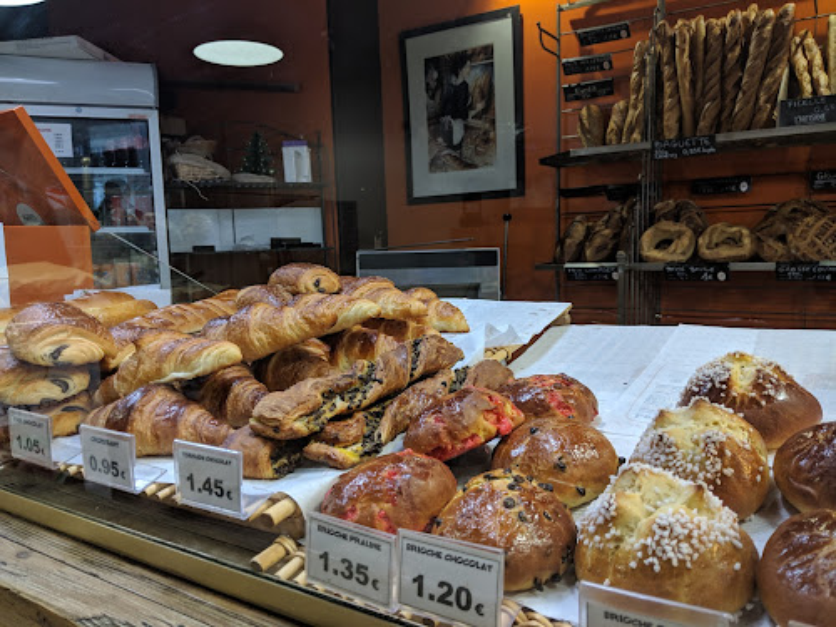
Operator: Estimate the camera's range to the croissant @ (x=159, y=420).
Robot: About 778 millimetres.
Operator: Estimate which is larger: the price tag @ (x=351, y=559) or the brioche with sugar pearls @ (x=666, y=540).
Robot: The brioche with sugar pearls, at its longest.
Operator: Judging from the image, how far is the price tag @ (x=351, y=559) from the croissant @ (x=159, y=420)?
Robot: 302 millimetres or so.
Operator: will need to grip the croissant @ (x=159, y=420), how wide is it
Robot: Around 63 millimetres across.
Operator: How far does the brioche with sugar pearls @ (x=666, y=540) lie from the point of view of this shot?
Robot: The camera is 546 millimetres from the brioche with sugar pearls @ (x=666, y=540).
